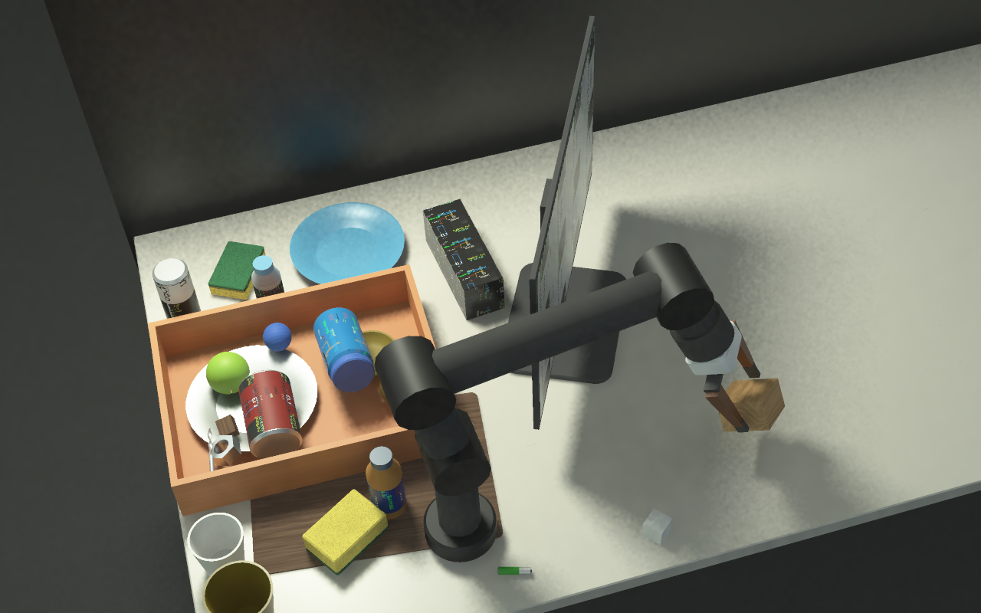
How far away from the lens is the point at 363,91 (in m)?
2.215

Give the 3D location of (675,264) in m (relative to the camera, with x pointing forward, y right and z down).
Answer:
(1.735, 0.229, -0.052)

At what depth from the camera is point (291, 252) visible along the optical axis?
2240 millimetres

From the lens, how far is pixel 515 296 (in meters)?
2.179

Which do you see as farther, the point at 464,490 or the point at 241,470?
the point at 241,470

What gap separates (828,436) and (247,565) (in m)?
0.832

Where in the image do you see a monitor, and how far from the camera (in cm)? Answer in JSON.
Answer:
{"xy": [563, 246], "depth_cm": 195.9}

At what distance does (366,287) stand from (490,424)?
0.293 meters

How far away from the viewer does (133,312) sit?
3.244 metres

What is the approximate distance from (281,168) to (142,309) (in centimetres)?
109.4

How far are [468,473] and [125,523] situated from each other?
4.474 feet

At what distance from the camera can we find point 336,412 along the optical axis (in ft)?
6.737

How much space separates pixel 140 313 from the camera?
3.242 metres

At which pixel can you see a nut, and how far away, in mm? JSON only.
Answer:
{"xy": [225, 450], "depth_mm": 1964}

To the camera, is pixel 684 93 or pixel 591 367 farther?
pixel 684 93

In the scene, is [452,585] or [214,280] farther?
[214,280]

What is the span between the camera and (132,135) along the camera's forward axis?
2.152 metres

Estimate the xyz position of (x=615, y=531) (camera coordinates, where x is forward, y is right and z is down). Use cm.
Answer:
(191.3, 17.0, 30.7)

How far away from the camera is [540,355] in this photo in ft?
5.486
